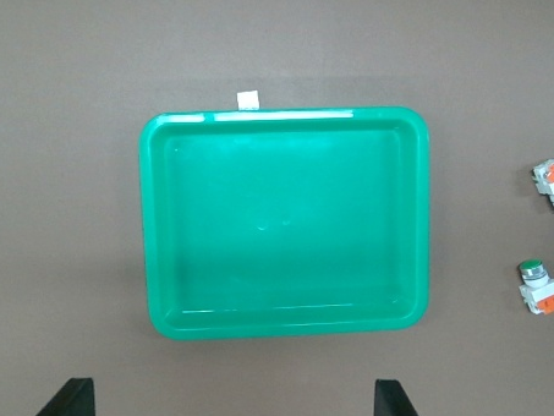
Lining up the fingers on the green tray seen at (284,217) means moving them 3.2 cm to the right and 1.8 cm up.
Measured along the approach axis, the fingertips are short of the green tray by 41.6 cm.
